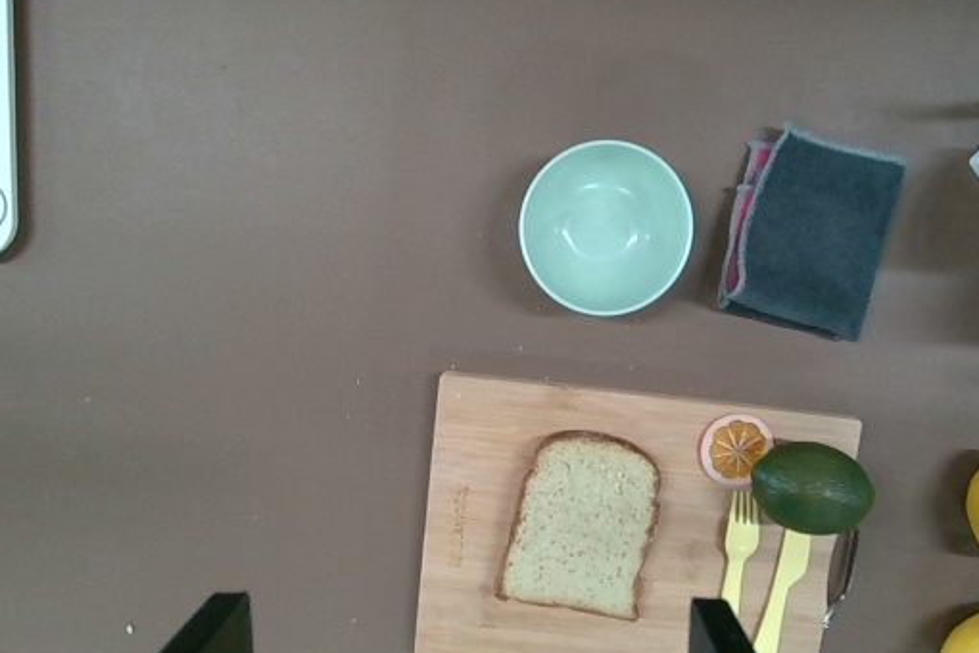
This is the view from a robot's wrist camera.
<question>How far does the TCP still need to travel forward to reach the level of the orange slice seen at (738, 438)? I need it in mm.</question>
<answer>399 mm</answer>
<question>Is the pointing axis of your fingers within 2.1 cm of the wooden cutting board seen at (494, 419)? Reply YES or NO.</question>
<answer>NO</answer>
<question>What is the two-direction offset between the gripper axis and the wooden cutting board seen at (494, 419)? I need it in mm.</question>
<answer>10 mm left / 45 mm down</answer>
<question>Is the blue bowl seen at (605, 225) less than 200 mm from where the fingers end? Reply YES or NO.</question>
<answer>NO</answer>
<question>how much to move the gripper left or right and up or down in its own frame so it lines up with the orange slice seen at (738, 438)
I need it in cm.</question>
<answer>17.7 cm right / 5.9 cm down</answer>
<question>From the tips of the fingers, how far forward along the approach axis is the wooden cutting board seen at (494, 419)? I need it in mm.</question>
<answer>406 mm</answer>
